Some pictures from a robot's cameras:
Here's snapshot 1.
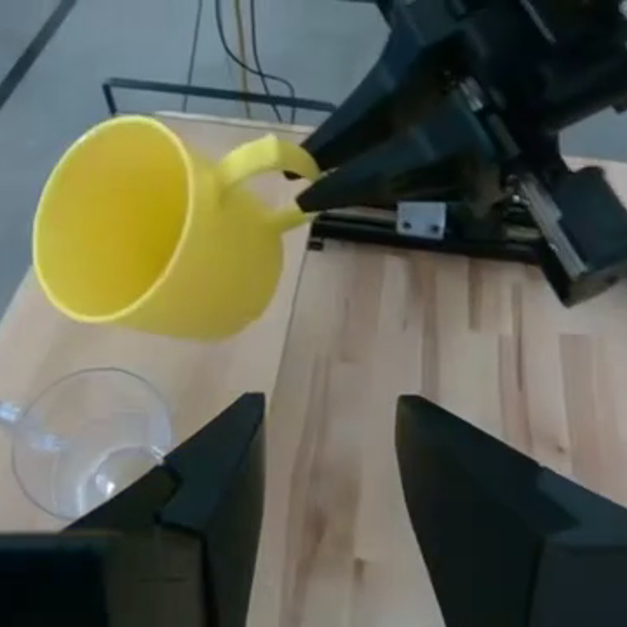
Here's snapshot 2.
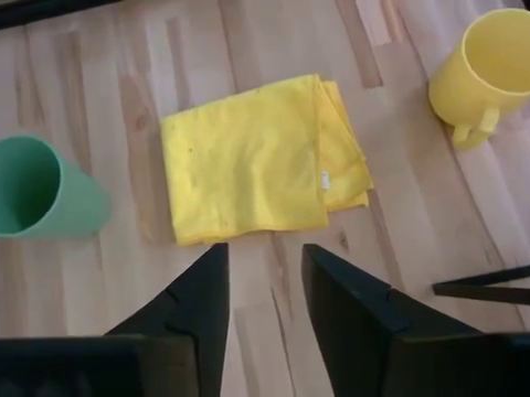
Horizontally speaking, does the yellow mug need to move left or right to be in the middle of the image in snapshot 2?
left
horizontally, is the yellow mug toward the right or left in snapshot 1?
left
